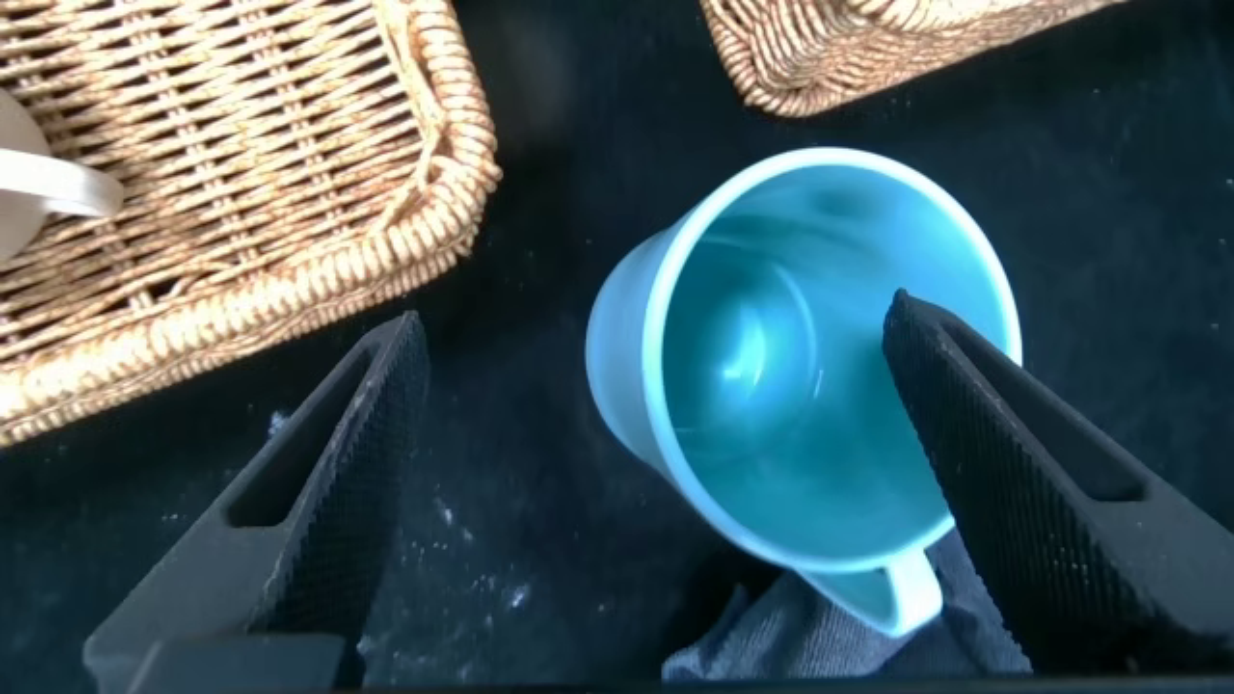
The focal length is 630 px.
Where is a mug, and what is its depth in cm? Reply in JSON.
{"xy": [739, 374], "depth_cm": 19.9}
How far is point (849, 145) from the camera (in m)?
0.215
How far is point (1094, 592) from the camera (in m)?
0.067
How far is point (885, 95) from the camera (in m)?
0.217
